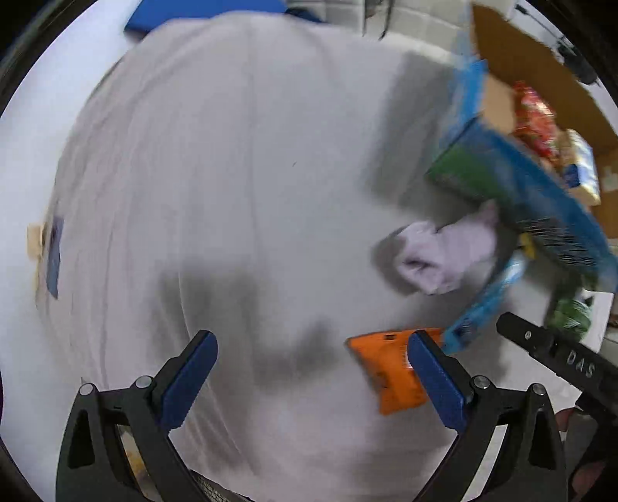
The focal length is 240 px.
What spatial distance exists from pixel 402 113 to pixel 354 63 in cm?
8.3

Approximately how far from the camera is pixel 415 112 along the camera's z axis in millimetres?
189

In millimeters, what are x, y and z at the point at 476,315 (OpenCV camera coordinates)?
(130, 40, 147)

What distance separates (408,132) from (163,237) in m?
0.293

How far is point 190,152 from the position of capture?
0.240 m

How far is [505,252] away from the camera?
0.541 feet

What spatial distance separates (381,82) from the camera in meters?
0.186

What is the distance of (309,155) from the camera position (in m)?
0.202

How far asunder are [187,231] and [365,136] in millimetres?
209

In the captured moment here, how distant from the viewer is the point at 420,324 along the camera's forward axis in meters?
0.187

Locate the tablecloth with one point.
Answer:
(232,174)

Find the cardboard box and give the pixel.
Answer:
(541, 62)

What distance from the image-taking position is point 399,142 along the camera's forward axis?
0.630ft

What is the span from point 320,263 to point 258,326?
0.083 metres

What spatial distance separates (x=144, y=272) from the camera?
0.251 meters

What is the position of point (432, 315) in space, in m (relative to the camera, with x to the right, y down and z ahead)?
(0.109, 0.045, 0.185)
